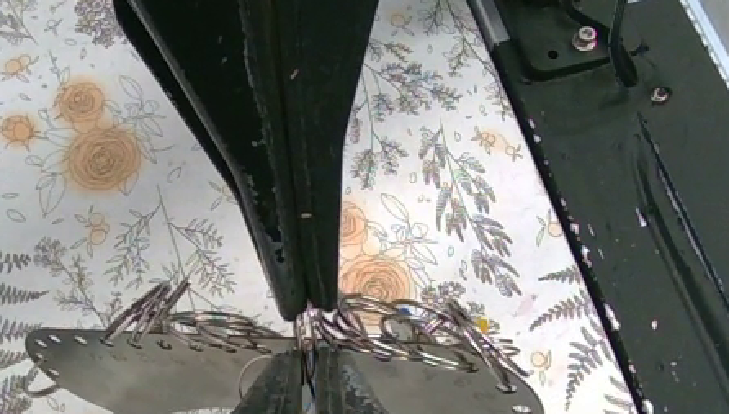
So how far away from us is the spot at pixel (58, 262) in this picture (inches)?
Approximately 14.6 inches.
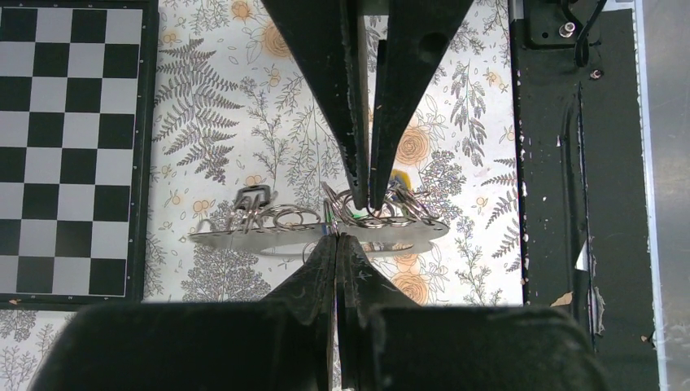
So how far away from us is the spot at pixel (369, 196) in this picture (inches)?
Approximately 5.6 inches.
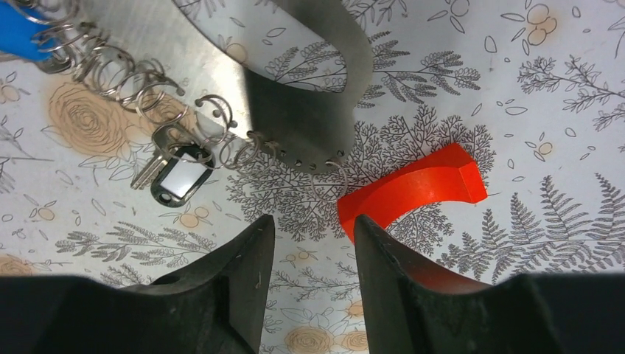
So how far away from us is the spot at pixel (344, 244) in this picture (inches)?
Approximately 8.3 inches.
